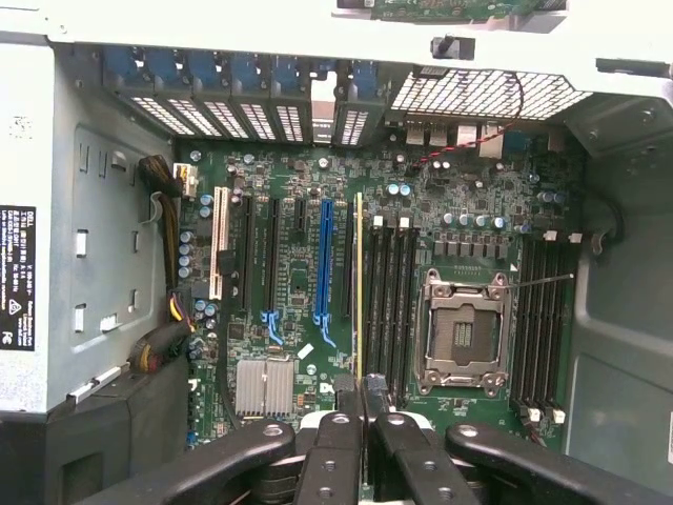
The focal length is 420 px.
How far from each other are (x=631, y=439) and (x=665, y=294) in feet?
0.331

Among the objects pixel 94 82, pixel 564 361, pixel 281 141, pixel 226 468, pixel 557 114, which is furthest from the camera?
pixel 564 361

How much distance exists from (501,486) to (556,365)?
28.6 centimetres

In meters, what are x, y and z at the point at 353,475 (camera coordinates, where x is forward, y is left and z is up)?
(0.081, -0.004, -0.043)

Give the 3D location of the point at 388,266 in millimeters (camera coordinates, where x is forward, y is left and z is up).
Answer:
(333, -43, -7)

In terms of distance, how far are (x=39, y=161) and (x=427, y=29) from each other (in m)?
0.180

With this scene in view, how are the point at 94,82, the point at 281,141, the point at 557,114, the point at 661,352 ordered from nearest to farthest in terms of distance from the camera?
the point at 94,82 → the point at 661,352 → the point at 557,114 → the point at 281,141

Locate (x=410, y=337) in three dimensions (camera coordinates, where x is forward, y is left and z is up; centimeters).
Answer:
(33.6, -6.1, -6.4)

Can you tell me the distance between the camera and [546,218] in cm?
33.6

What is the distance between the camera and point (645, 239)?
0.904 ft

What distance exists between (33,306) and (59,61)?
0.360 feet

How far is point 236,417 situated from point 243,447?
260 mm

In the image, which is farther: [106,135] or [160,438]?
[160,438]

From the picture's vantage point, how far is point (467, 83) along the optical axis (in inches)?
9.43

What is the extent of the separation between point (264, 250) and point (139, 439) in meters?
0.157

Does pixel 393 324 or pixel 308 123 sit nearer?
pixel 308 123

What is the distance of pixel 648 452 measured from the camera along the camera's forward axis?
0.855 ft

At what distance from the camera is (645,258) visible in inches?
10.84

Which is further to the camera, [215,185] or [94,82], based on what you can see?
[215,185]

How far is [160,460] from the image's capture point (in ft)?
0.851

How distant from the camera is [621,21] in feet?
1.132

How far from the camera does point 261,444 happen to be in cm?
9.2

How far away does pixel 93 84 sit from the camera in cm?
20.8
